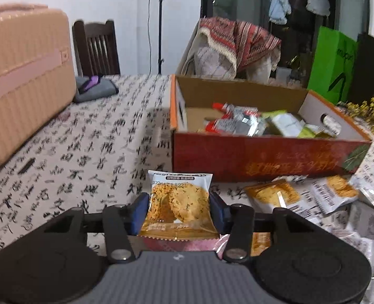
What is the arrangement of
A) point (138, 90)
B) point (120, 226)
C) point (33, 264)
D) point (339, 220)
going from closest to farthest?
point (33, 264) → point (120, 226) → point (339, 220) → point (138, 90)

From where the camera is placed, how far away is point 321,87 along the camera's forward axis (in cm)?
54.2

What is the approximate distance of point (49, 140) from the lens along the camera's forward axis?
285 millimetres

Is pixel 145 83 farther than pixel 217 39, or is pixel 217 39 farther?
pixel 217 39

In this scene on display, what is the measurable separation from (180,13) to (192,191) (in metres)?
1.795

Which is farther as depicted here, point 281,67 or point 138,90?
point 281,67

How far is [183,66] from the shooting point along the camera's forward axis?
3.751 feet

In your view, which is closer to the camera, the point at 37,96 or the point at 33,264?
the point at 33,264

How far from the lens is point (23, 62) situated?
21.7 centimetres

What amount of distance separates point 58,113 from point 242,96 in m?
0.412

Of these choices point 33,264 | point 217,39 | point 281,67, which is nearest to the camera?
point 33,264

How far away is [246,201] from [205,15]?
194.1 cm

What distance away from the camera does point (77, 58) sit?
25.49 inches

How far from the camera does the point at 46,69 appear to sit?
28.2 cm

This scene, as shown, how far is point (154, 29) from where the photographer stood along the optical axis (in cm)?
144.6

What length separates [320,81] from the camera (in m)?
0.539

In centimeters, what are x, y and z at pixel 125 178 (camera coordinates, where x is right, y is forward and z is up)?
(-7.5, 23.2, -3.2)

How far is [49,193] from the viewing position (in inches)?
7.75

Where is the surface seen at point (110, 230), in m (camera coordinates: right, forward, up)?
(-0.032, 0.074, -0.034)

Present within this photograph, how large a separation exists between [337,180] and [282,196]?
116 millimetres

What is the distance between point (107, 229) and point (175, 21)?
1815 millimetres

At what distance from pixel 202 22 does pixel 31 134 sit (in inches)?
44.80

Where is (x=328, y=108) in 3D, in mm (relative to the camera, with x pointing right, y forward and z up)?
(300, 333, 90)
